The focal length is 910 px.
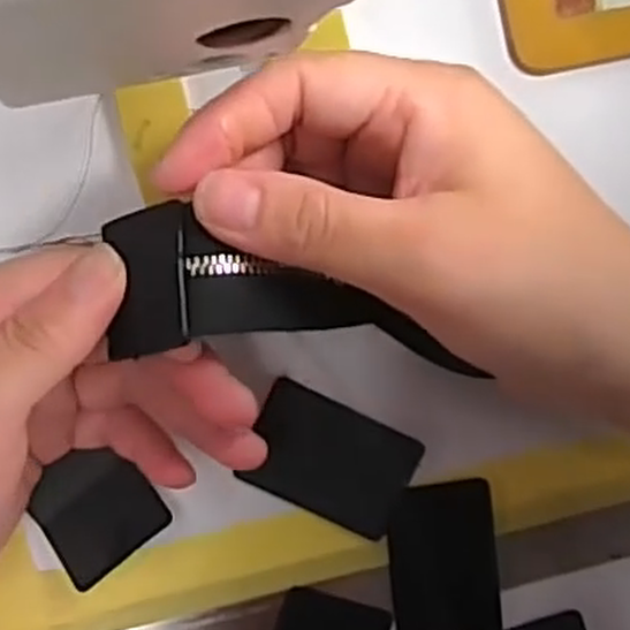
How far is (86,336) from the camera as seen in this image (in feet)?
0.71

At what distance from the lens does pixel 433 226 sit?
0.20m

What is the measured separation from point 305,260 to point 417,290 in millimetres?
27

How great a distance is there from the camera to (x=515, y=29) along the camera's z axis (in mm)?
290

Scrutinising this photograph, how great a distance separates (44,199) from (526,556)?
19.1cm

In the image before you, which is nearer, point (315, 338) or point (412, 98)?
point (412, 98)

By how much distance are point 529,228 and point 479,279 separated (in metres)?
0.02

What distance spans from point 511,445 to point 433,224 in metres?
0.12

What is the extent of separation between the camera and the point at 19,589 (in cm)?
27.8

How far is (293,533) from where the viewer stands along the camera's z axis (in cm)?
28.5

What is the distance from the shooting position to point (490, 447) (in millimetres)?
295

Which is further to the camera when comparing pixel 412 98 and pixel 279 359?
pixel 279 359

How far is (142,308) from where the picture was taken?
0.22 meters

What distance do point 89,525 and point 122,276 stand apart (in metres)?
0.09

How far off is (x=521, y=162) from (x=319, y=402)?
11.2 cm

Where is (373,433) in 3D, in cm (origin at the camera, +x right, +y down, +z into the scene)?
(1.9, 3.8, 29.1)

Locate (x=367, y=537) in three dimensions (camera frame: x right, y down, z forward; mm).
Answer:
(17, 71, 289)

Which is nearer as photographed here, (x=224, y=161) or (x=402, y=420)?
(x=224, y=161)

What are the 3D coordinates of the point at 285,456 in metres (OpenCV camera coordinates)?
(-0.010, 0.045, 0.288)

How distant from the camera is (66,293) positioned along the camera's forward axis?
8.50 inches

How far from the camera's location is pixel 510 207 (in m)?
0.20
